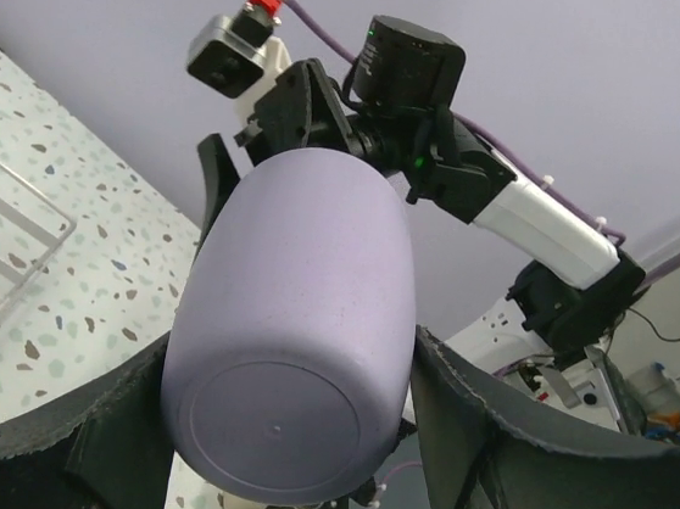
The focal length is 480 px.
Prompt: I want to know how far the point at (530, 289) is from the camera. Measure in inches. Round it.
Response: It's 21 in away.

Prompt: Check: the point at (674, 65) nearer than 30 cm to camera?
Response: no

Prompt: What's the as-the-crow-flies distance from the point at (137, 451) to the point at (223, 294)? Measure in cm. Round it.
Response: Roughly 4 cm in a straight line.

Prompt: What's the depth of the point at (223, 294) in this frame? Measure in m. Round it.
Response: 0.11 m, roughly.

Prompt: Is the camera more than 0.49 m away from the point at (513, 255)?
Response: yes

